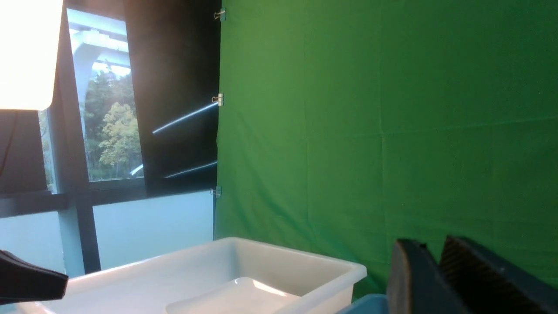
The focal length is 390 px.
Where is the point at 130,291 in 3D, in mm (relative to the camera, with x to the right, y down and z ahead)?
(-311, 254, 792)

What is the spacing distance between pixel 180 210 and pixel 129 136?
10.38 inches

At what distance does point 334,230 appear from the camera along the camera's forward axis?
0.83 metres

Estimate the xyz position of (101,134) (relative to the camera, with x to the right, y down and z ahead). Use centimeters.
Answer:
(-49.2, -7.9, 105.4)

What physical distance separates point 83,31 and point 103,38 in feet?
0.17

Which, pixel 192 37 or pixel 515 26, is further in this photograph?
pixel 192 37

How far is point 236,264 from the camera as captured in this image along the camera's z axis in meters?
0.99

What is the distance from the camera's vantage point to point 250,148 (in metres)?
0.99

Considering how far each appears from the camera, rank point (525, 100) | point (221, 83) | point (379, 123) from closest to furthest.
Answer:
point (525, 100) < point (379, 123) < point (221, 83)

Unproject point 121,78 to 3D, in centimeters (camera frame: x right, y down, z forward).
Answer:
(-45.3, -23.5, 108.8)

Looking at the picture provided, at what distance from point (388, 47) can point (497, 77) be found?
20.1cm

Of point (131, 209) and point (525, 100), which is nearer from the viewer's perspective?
point (525, 100)

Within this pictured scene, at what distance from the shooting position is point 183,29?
44.53 inches

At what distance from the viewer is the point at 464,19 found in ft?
2.13

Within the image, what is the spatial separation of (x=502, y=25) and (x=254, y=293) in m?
0.70

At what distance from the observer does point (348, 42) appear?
0.80 metres

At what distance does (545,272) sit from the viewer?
59.8 cm

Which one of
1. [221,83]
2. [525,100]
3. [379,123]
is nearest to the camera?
[525,100]

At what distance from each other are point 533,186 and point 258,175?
0.58 metres

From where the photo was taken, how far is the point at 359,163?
2.585 ft

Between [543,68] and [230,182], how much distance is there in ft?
2.37

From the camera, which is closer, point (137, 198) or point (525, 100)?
point (525, 100)

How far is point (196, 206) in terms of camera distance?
4.034 feet
